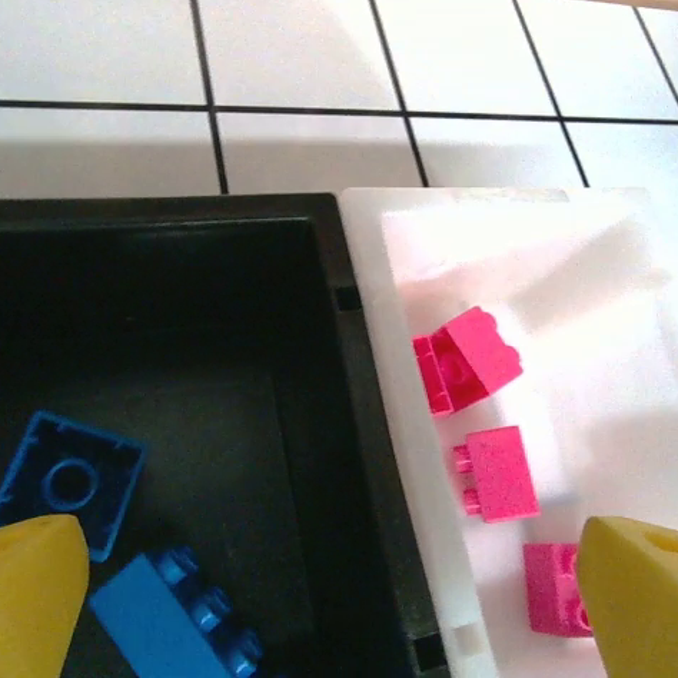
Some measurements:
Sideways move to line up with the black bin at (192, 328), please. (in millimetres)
52 mm left
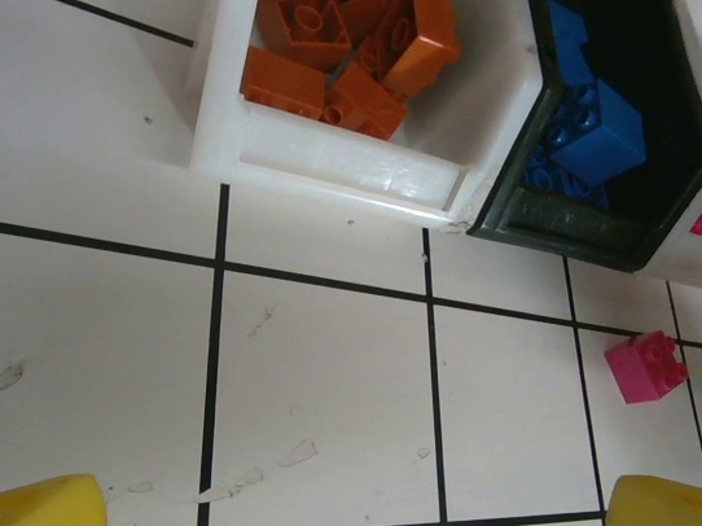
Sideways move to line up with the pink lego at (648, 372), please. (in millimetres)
161 mm right
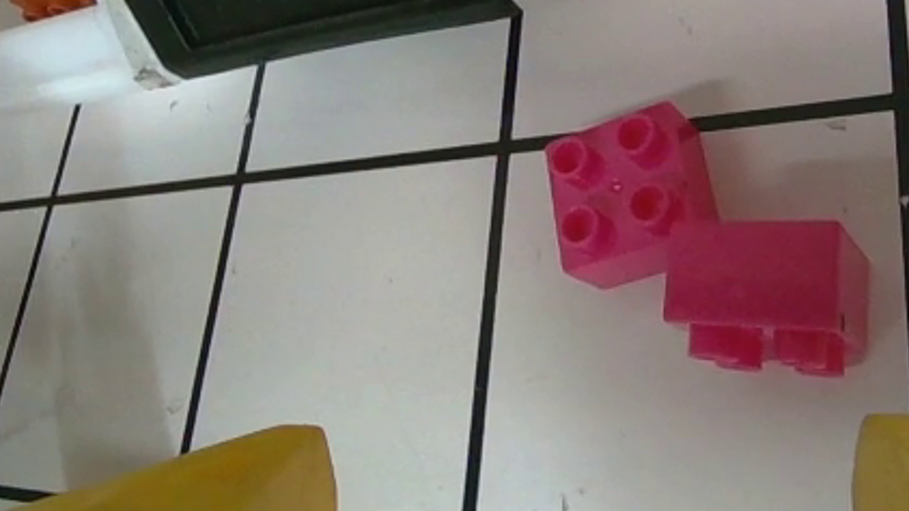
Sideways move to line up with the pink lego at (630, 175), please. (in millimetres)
10 mm right
